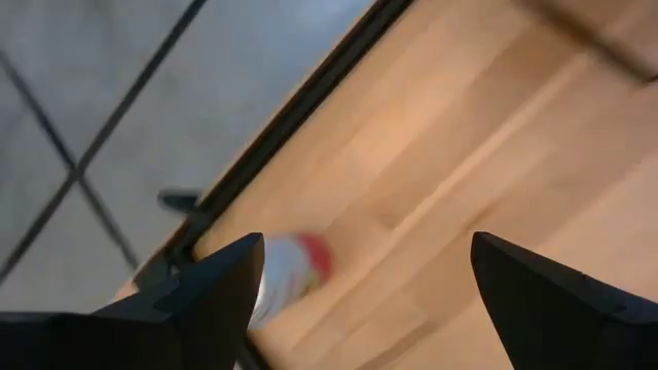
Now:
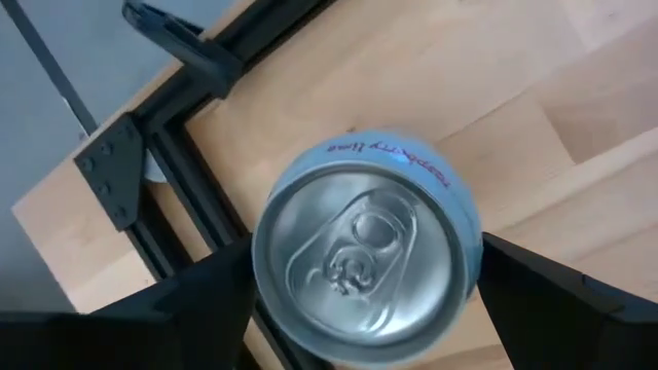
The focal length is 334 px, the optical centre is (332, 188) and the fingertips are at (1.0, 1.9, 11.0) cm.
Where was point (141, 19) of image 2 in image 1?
[164, 201]
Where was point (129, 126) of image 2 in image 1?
[160, 257]
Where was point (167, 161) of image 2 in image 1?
[181, 272]
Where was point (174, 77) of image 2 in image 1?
[182, 226]
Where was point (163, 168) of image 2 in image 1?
[179, 275]
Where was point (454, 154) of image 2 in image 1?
[335, 235]
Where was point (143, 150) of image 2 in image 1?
[168, 269]
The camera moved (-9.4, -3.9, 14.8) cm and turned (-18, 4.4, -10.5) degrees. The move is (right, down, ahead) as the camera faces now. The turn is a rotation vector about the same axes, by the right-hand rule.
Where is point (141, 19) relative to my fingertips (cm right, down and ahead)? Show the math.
Match in image 1: (164, 201)
Lens distortion: small
Corrected for the turn = (164, 201) rotated by (18, -4.4, 10.5) degrees = (131, 55)
Parallax in y = 55 − 19 = 36 px
Pixels from centre = 55 − 188 = -133 px
Depth = (focal length × move down − pixels from centre × move ahead) ÷ parallax = (334 × (-3.9) − (-133) × 14.8) ÷ 36 = (-1302.6 − (-1968.4)) ÷ 36 = 665.8 ÷ 36 = 18.5 cm
Right of the camera ≈ -10.7 cm
Down from the camera ≈ -9.5 cm
Offset = (right, down, depth) − fingertips = (-10.7, -9.5, 18.5) − (1.0, 1.9, 11.0) = (-11.7, -11.4, 7.5) cm
Between the fingers? no
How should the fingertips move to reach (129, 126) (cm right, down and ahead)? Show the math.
Match in image 1: (160, 257)
Lens distortion: small, but the shift is too small to rely on once the turn is undone
Depth ≈ 22.1 cm
Right of the camera ≈ -13.6 cm
Down from the camera ≈ -4.1 cm
Offset = (right, down, depth) − fingertips = (-13.6, -4.1, 22.1) − (1.0, 1.9, 11.0) = (-14.6, -6.0, 11.1) cm
Between the fingers? no
